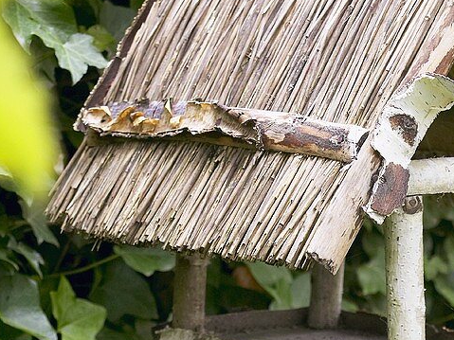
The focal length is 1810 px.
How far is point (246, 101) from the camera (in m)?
1.576
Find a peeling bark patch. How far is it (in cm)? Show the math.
Position in the image: (227, 127)
Edges: (81, 115), (364, 139)
Span in pixels = √((364 - 81)² + (139 - 115)²) = 284 px
Actual span ≈ 24.3 cm
Depth = focal length × actual span / span in pixels = 1810 × 24.3 / 284 = 154.9 cm
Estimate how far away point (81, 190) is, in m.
1.666
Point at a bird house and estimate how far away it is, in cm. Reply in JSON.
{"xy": [363, 124], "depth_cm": 148.8}
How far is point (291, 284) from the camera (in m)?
2.072
